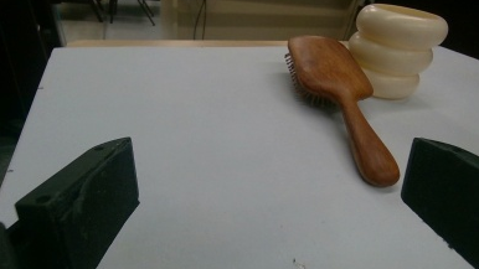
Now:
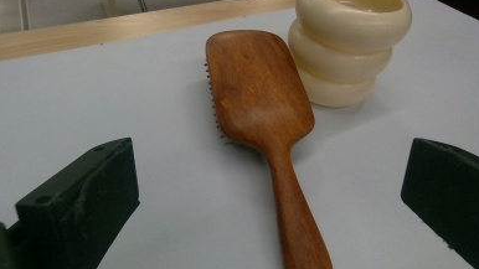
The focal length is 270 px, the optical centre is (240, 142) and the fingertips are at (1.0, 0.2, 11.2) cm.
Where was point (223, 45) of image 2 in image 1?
[302, 41]
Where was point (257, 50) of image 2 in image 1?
[328, 45]
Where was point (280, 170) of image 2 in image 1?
[350, 107]
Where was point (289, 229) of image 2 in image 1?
[361, 138]
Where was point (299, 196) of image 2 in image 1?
[367, 123]
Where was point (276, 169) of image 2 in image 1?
[346, 107]
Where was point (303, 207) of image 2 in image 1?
[369, 128]
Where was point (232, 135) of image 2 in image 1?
[313, 87]
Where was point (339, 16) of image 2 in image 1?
[393, 21]
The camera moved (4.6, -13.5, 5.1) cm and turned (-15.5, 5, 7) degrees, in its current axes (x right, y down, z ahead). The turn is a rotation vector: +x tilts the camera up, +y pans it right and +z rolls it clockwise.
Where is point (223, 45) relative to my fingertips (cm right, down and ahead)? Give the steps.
Same point in image 1: (302, 41)
Lens distortion: small
With the camera's turn undone = (302, 41) rotated by (15.5, -5, -7) degrees = (266, -58)
Disparity in y = -58 - 45 = -103 px
Pixels from centre = -58 - 142 = -200 px
Depth = (focal length * move down - pixels from centre * move ahead) / disparity = (270 * (-13.5) - (-200) * 5.1) / (-103) = (-3645 - (-1020)) / (-103) = -2625 / (-103) = 25.5 cm
Right of the camera = (x - centre x) * depth / focal length = (223 - 240) * 25.5 / 270 = -1.6 cm
Down from the camera = (y - centre y) * depth / focal length = (45 - 142) * 25.5 / 270 = -9.2 cm
Offset = (right, down, depth) - fingertips = (-1.6, -9.2, 25.5) - (1.0, 0.2, 11.2) = (-2.6, -9.4, 14.3) cm
If I closed now, would that point be between the fingertips? no
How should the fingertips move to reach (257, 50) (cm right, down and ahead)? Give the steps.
Same point in image 1: (328, 45)
Lens distortion: small
With the camera's turn undone = (328, 45) rotated by (15.5, -5, -7) degrees = (295, -56)
Disparity in y = -56 - 50 = -106 px
Pixels from centre = -56 - 142 = -198 px
Depth = (focal length * move down - pixels from centre * move ahead) / disparity = (270 * (-13.5) - (-198) * 5.1) / (-106) = (-3645 - (-1009.8)) / (-106) = -2635.2 / (-106) = 24.9 cm
Right of the camera ≈ 1.5 cm
Down from the camera ≈ -8.6 cm
Offset = (right, down, depth) - fingertips = (1.5, -8.6, 24.9) - (1.0, 0.2, 11.2) = (0.5, -8.8, 13.7) cm
If I closed now, would that point be between the fingertips? no
